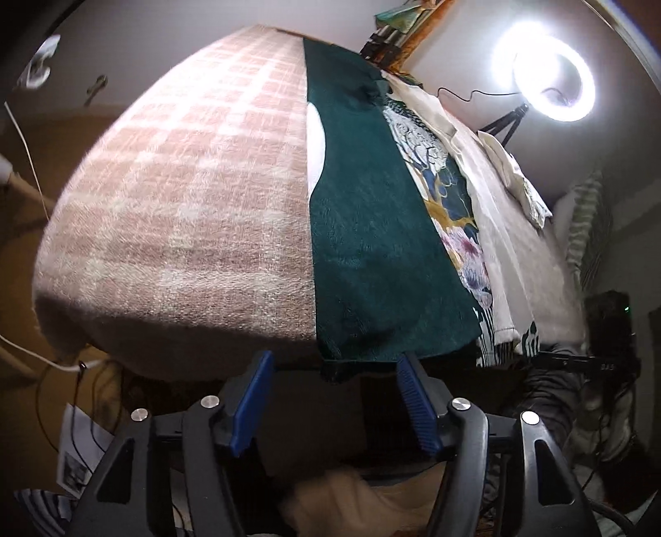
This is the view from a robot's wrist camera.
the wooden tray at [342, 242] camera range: not found
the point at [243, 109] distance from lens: 16.7 cm
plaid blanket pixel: [186, 186]
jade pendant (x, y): jade pendant not visible
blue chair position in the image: not in this picture
